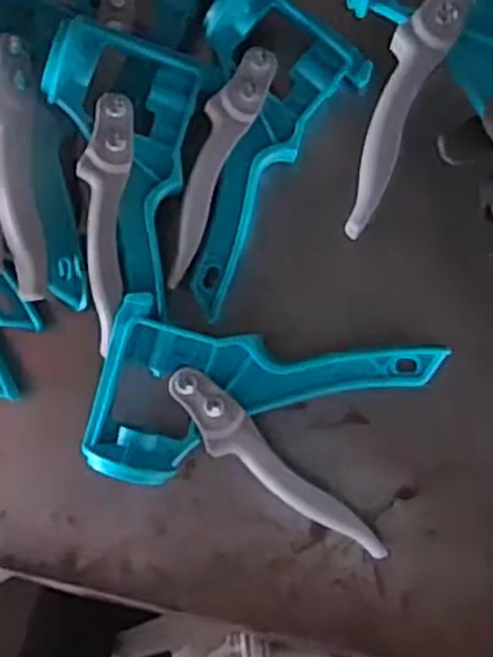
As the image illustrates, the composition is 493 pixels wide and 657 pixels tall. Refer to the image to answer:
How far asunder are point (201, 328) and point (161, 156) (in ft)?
0.294

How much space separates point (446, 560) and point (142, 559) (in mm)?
151

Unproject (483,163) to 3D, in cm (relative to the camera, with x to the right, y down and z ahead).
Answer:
(10.9, -7.6, 33.9)

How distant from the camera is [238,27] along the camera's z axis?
0.377 metres

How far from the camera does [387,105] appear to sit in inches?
12.91

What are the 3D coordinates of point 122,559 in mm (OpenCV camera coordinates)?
(-62, 115, 396)

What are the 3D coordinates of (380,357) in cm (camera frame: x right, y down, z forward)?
(6.6, 1.4, 37.6)

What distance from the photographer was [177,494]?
0.398 meters

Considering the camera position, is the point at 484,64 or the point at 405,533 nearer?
the point at 484,64

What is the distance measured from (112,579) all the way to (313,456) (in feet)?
0.385

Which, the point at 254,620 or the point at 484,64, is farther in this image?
the point at 254,620

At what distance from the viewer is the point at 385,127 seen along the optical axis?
1.069 ft

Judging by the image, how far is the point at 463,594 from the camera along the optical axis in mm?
379

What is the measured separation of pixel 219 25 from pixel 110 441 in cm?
21.2

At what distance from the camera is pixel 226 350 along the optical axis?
1.217 feet

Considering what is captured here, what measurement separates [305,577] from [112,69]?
27.7 centimetres

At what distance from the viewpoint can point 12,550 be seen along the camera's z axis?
400 mm

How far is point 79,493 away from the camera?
0.403 metres

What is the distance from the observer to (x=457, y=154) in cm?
34.5

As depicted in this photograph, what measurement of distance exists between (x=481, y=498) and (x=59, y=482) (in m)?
0.215

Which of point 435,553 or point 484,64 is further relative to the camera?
point 435,553
